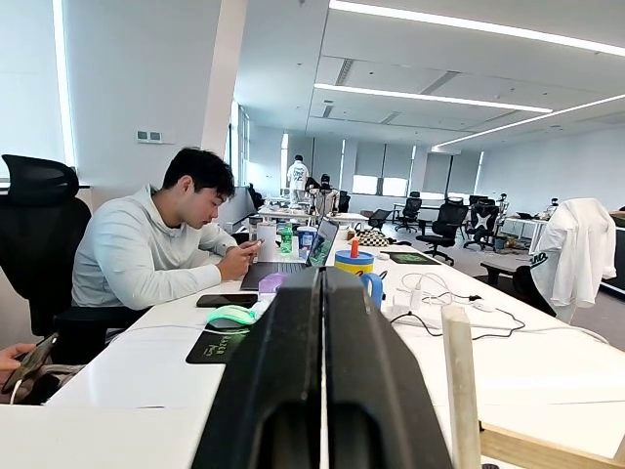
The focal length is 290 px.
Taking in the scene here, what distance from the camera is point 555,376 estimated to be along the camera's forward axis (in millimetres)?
590

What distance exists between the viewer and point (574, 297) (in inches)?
65.13

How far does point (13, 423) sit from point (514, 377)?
2.675 ft

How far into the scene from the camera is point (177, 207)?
1011 millimetres

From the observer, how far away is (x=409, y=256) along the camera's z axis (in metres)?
1.604

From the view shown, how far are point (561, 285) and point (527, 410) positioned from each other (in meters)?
1.574

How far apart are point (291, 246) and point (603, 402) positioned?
3.982 ft

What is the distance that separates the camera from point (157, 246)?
38.43 inches

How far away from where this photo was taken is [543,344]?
72.2cm

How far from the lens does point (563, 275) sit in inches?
65.60

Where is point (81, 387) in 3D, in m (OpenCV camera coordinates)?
(-0.379, 0.209, 0.471)

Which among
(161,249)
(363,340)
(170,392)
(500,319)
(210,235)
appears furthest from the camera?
(210,235)

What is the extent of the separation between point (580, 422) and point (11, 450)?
2.628 feet

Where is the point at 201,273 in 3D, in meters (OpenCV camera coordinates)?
(-0.363, 0.053, 0.912)

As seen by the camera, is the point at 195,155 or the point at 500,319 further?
the point at 195,155

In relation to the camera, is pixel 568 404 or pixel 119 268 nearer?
pixel 568 404

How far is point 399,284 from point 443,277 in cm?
24.7

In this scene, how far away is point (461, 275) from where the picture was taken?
4.283 feet

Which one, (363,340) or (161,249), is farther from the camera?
(161,249)

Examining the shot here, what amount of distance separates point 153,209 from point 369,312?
1.087 metres

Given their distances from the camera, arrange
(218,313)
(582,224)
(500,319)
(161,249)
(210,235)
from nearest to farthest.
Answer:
1. (218,313)
2. (500,319)
3. (161,249)
4. (210,235)
5. (582,224)

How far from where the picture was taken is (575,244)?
162.7cm

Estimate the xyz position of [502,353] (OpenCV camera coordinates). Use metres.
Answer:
(0.414, 0.219, 0.670)
